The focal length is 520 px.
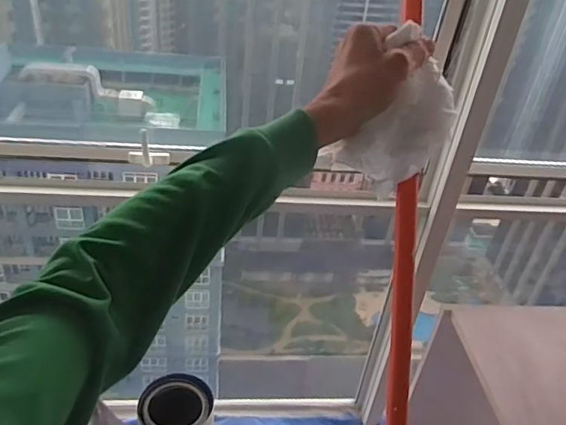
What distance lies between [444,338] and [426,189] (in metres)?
0.64

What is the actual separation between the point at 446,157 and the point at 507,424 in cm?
62.2

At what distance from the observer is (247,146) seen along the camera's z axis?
41.5 centimetres

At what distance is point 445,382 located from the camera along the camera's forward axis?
69.13 inches

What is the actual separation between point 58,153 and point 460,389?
1624 mm

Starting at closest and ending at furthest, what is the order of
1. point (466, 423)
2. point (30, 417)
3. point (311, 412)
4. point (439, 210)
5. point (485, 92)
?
point (30, 417)
point (485, 92)
point (439, 210)
point (466, 423)
point (311, 412)

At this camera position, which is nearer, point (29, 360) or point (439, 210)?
point (29, 360)

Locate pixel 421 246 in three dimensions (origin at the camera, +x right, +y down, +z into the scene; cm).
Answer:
(36.6, 9.2, 137.2)

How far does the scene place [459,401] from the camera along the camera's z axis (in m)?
1.69

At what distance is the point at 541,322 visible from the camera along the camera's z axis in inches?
51.21

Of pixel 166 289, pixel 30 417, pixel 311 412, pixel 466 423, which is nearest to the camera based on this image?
pixel 30 417

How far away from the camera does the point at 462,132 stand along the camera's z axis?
123.7 centimetres

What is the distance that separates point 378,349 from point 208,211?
1496mm

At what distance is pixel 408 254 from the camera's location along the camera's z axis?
18.99 inches

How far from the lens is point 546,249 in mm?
1895

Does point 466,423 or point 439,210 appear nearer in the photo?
point 439,210

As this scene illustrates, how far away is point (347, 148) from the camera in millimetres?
490

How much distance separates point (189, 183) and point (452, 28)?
105.3 cm

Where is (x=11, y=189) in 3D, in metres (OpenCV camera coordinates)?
(-0.829, -0.068, 1.569)

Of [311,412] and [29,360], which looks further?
[311,412]

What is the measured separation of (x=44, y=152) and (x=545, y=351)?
1668 millimetres

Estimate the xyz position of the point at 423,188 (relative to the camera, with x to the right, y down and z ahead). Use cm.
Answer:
(36.3, -6.1, 135.4)

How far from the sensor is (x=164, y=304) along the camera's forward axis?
15.33 inches
